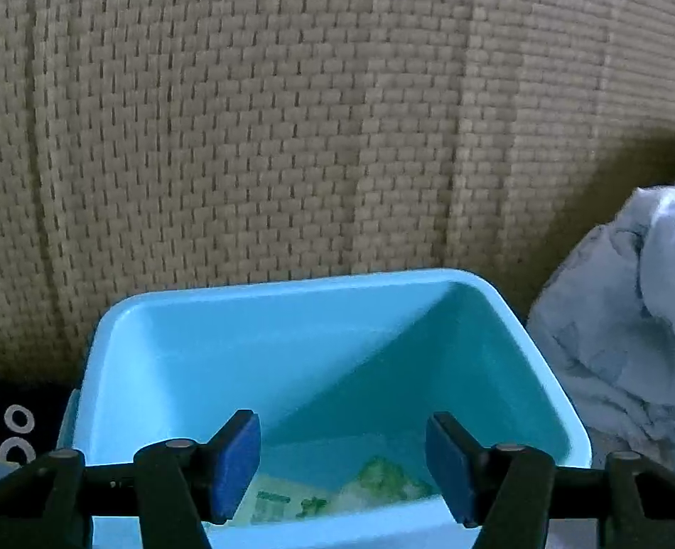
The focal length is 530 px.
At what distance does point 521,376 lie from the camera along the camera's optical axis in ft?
0.97

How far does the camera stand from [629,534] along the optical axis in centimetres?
6.1

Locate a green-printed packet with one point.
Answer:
(278,508)

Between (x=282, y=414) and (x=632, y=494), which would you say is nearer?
(x=632, y=494)

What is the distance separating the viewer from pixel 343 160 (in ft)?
1.35

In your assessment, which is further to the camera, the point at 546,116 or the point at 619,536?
the point at 546,116

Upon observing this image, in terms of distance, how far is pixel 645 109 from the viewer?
0.47 m

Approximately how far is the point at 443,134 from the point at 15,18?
34.6 centimetres

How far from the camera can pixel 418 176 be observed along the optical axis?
0.43 metres

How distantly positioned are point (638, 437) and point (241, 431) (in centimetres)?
39.0

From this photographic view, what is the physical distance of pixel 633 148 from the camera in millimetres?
481

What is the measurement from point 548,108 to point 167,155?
0.33 m

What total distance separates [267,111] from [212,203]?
82 mm

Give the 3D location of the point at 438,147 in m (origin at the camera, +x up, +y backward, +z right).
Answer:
(0.105, -0.427, 0.083)

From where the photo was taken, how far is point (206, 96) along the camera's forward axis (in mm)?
363

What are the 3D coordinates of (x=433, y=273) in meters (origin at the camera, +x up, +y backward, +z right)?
(0.001, -0.360, 0.065)

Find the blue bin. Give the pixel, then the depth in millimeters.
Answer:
(321, 358), 369 millimeters

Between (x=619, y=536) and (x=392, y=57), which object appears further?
(x=392, y=57)

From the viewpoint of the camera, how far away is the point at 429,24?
14.88 inches

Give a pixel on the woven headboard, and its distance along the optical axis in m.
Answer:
[278,102], 0.379 m
